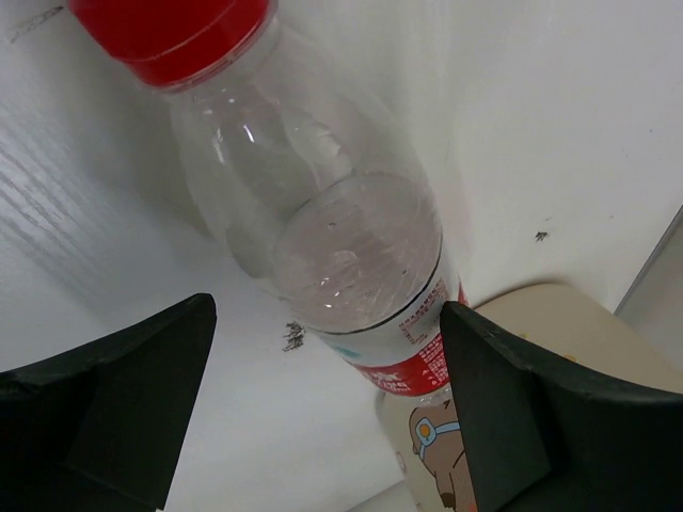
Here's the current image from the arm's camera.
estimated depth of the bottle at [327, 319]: 0.129 m
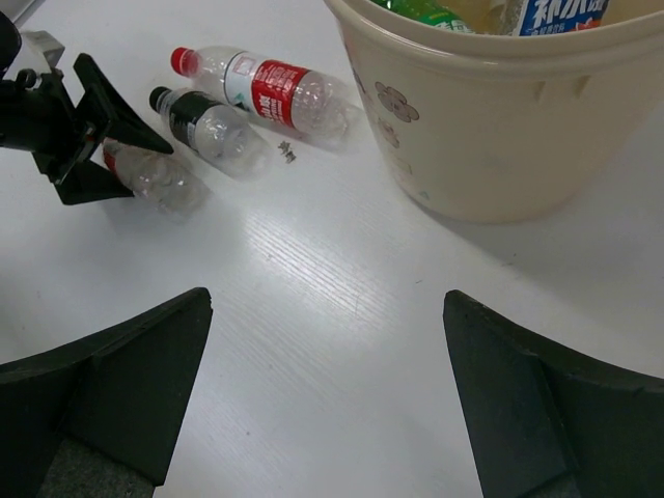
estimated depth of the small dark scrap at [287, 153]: 0.457 m
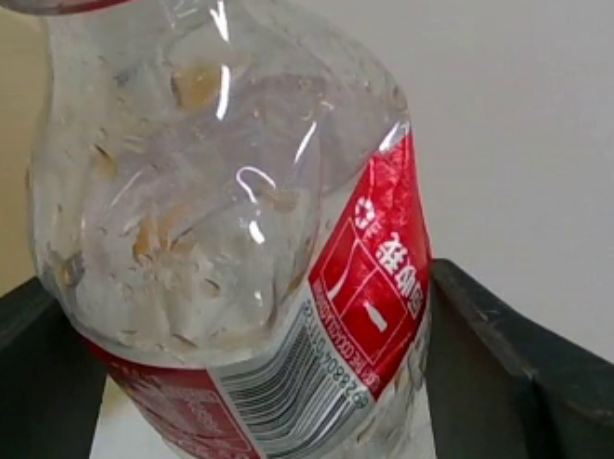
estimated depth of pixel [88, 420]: 0.131 m
